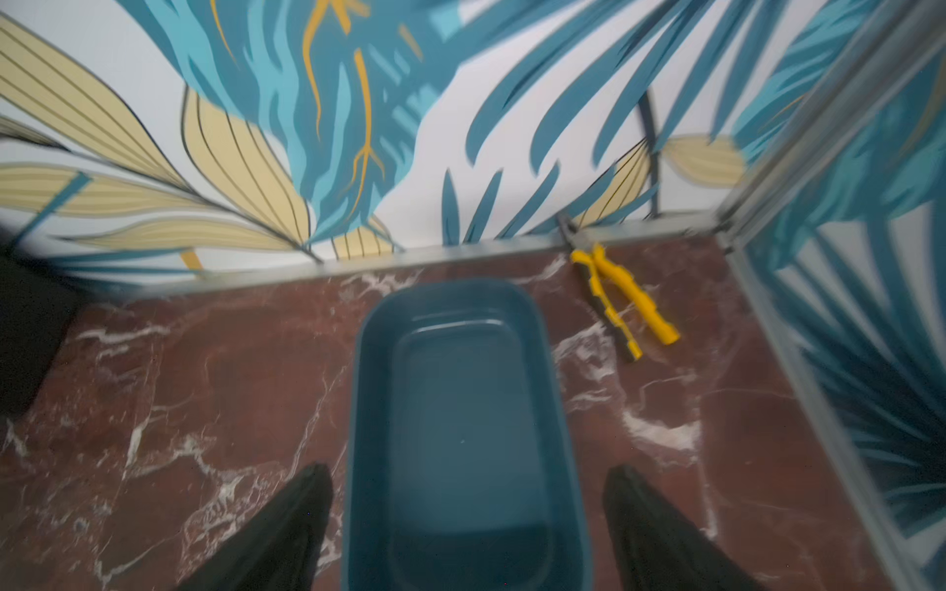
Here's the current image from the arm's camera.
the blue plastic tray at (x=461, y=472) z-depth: 11.8 inches.
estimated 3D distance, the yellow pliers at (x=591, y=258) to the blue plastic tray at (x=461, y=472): 9.5 inches.
